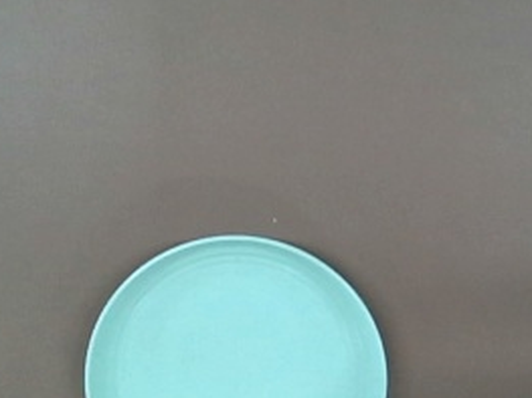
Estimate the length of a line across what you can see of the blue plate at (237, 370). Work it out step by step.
True size ≈ 19.8 cm
Opposite edges: (85, 380), (385, 380)
Apparent size = 385 − 85 = 300 px
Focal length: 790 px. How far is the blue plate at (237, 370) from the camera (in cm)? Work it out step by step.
Depth = focal length × true size ÷ apparent size = 790 × 19.8 ÷ 300 = 52.1 cm
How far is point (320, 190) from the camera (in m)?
0.52
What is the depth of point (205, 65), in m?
0.51
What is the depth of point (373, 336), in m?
0.52
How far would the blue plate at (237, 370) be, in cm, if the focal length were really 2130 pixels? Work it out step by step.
Depth = focal length × true size ÷ apparent size = 2130 × 19.8 ÷ 300 = 140.6 cm
